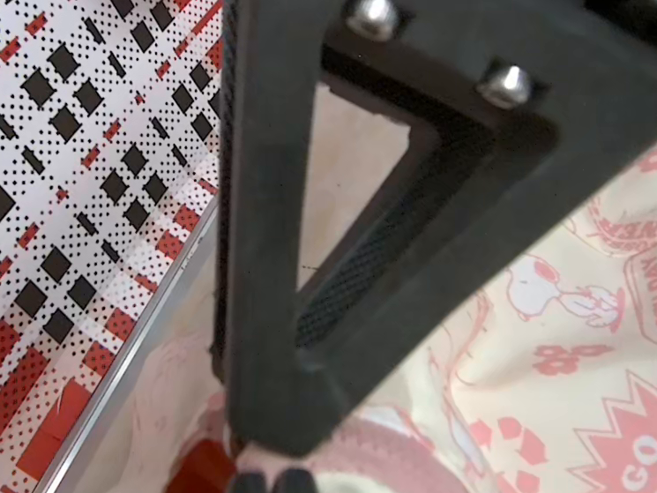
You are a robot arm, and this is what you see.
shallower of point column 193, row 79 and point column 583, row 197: point column 583, row 197
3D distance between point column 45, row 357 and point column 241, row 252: 17 in
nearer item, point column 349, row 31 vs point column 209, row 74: point column 349, row 31
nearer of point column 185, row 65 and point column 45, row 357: point column 45, row 357
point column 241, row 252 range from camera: 3 in
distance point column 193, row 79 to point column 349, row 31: 20 in
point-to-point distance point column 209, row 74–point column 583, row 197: 21 in
